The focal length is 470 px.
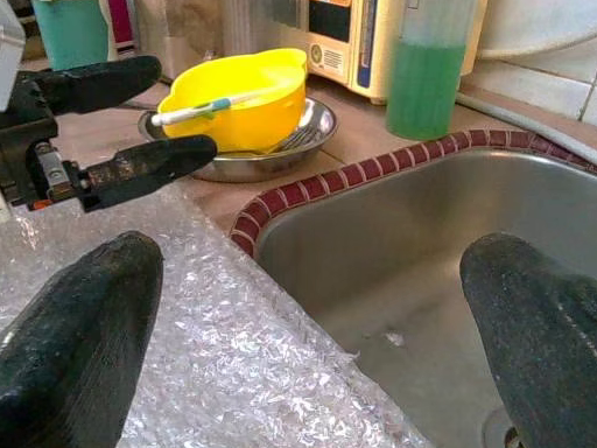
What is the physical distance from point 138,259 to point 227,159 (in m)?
0.26

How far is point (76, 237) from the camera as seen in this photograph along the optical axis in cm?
25.8

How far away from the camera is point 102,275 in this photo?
76 millimetres

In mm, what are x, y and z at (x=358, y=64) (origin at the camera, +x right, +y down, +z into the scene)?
(57, -154, 458)

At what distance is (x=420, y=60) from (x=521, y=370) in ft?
1.17

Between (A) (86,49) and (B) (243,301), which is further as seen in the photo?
(A) (86,49)

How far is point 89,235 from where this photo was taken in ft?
0.85

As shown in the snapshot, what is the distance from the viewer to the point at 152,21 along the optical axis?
513mm

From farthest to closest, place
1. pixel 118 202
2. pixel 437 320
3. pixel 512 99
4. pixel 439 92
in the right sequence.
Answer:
pixel 512 99 > pixel 437 320 > pixel 439 92 > pixel 118 202

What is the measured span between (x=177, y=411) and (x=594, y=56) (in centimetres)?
48.4

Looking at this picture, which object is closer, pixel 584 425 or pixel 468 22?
pixel 584 425

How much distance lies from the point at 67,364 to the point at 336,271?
354 mm

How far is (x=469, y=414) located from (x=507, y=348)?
1.075 ft

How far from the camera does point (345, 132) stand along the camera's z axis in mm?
437

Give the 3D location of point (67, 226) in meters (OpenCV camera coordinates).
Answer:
(-0.135, 0.002, 0.268)

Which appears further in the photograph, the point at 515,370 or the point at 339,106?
the point at 339,106

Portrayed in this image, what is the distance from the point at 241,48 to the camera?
0.51m

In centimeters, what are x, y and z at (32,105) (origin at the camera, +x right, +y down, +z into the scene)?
(-13.3, -5.9, 23.0)

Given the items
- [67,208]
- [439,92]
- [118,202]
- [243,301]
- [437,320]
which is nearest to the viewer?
[243,301]

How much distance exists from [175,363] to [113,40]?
1.602 ft

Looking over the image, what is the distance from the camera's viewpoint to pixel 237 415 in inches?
6.30

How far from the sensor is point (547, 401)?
2.85 inches

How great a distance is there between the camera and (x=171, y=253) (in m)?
0.24
